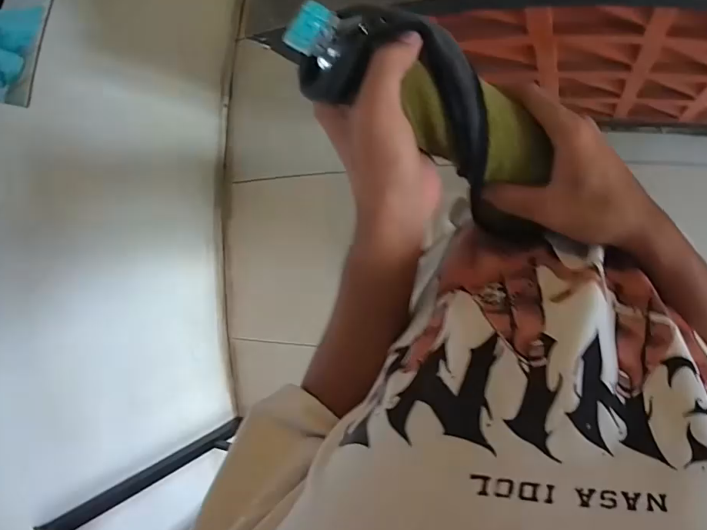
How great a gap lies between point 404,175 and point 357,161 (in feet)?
0.100

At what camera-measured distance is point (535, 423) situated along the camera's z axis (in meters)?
0.190

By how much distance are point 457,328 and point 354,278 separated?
9.0cm

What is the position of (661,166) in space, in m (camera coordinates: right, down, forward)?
(0.981, -0.334, 1.267)

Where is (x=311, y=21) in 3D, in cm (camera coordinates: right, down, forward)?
(-3.2, -14.4, 25.6)

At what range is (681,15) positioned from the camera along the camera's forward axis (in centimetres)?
51.6

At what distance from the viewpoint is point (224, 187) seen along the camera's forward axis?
6.115ft

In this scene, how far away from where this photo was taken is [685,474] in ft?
0.509

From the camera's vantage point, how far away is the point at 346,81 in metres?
0.264

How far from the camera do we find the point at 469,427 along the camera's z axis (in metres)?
0.197

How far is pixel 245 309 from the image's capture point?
1.844m

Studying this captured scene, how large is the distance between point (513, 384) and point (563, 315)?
0.193 ft

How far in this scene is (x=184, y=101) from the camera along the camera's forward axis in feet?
4.473

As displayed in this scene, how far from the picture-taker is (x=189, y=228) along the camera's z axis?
1447 millimetres

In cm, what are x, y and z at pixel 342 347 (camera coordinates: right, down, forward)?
(-0.9, 6.1, 35.2)
